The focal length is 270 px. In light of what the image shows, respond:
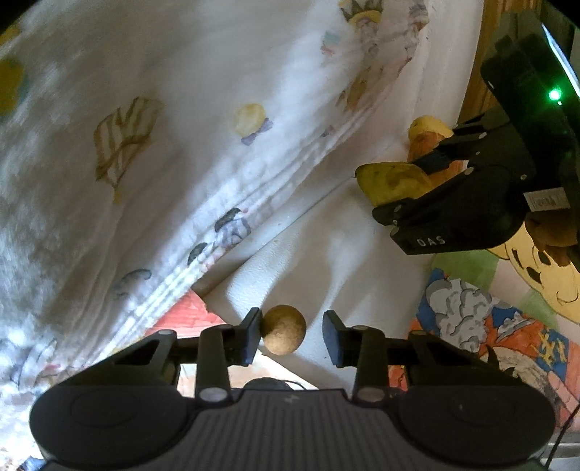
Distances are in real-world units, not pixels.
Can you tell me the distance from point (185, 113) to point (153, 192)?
29 mm

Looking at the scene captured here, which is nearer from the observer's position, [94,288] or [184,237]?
[94,288]

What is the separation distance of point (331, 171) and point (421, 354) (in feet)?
0.583

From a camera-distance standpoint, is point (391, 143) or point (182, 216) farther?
point (391, 143)

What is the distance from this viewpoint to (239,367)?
14.4 cm

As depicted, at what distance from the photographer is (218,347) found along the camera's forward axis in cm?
8.3

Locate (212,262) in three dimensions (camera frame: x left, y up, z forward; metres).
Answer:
(0.037, -0.005, 0.122)

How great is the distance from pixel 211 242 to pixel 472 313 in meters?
0.183

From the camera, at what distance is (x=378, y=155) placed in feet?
0.912

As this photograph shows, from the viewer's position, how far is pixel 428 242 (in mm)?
131

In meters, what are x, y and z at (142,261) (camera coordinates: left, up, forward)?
(0.058, -0.004, 0.093)

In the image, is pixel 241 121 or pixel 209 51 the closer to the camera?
pixel 209 51

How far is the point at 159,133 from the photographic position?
0.070m

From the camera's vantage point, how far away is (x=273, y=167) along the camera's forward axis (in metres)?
0.120

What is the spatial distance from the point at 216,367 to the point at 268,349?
0.085 meters

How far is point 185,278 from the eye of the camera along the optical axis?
0.116m

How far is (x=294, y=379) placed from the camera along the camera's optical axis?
14.1 centimetres
